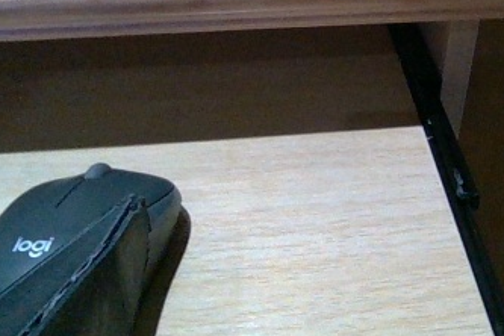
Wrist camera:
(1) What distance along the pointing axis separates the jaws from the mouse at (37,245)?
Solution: 5.1 cm or so.
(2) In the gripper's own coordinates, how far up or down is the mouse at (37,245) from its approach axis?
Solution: Go 5.9 cm down.
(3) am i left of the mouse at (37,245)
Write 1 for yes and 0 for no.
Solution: 0
